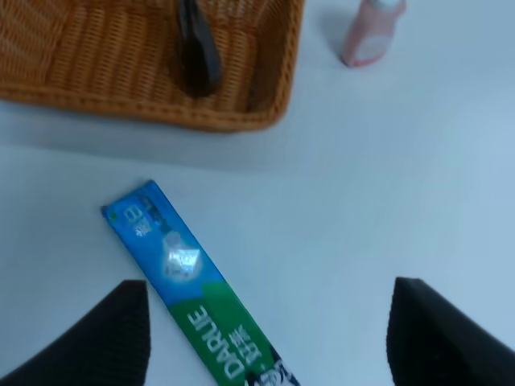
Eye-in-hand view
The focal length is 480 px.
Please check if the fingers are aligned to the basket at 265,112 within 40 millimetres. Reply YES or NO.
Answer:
YES
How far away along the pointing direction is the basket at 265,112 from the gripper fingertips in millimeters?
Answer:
Roughly 331 millimetres ahead of the tips.
